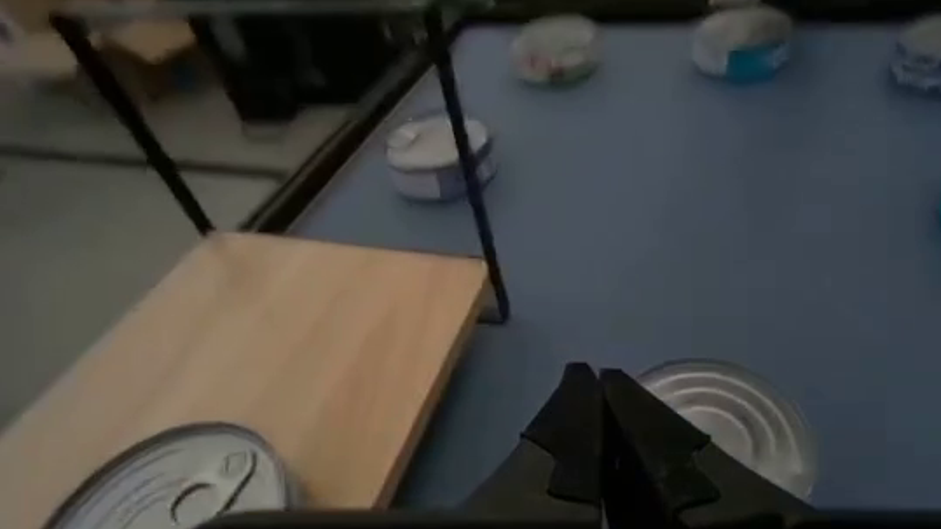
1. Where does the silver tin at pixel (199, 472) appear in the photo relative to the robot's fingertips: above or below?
Below
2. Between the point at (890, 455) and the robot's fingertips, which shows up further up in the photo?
The robot's fingertips
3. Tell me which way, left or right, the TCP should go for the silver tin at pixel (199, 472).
Left
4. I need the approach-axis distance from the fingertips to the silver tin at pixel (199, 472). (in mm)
75 mm
